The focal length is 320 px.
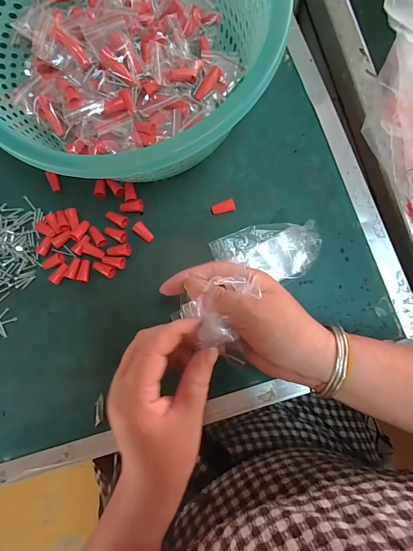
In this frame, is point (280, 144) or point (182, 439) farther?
point (280, 144)

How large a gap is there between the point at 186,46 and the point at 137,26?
0.181 ft

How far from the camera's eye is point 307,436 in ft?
1.19

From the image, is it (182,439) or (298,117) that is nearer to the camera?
(182,439)

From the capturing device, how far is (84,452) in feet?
1.03

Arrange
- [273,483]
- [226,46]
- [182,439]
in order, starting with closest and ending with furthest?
[182,439] → [273,483] → [226,46]

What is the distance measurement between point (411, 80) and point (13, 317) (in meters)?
0.43

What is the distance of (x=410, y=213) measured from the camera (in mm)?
298

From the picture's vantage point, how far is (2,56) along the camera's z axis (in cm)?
30.3

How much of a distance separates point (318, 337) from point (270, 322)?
3.7 centimetres

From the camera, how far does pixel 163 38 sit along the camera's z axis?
1.040ft

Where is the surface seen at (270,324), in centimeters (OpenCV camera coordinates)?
(4.6, 3.5, 22.9)

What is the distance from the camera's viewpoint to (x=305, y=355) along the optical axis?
0.735 ft

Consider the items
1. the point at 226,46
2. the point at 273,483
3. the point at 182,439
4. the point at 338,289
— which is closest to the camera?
the point at 182,439

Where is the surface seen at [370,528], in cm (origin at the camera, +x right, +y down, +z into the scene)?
(9.4, 14.4, 18.1)

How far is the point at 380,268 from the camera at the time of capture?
30.5 cm

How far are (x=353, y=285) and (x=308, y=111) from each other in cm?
18.9

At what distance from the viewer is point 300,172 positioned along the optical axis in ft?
1.07

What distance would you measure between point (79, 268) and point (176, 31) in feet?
0.85

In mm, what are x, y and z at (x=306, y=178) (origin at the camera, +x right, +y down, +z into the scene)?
(103, -99, 326)

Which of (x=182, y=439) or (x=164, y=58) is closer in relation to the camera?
(x=182, y=439)

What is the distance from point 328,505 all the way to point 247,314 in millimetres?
135

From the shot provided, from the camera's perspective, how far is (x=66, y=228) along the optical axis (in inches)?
13.08
